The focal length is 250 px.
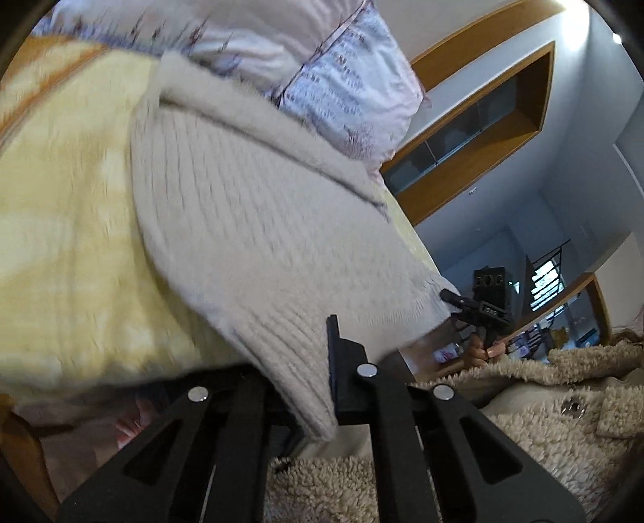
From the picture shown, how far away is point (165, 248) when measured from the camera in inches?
3.98

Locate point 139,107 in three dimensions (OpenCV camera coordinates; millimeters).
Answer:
(-157, -135, 137)

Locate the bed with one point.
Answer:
(69, 241)

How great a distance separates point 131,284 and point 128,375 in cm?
4.1

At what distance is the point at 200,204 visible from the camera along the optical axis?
0.138m

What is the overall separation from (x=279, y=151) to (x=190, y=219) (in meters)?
0.207

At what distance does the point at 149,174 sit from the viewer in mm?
116

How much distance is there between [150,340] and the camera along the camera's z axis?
85 mm

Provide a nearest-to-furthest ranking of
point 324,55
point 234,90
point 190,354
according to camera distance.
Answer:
point 190,354 < point 234,90 < point 324,55

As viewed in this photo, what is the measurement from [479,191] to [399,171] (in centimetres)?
77.9

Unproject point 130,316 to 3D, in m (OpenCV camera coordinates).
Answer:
(-0.083, 0.023, 0.082)

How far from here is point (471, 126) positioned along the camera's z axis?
1460 millimetres

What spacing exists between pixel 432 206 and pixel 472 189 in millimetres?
396

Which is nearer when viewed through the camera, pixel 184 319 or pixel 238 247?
pixel 184 319

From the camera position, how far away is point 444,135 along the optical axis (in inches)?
58.30

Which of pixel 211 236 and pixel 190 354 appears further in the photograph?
pixel 211 236

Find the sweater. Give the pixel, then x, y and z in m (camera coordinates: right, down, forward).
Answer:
(250, 225), at (-0.049, -0.026, 0.165)

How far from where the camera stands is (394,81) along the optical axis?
1.644 feet

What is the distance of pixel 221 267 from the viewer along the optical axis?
0.399 ft
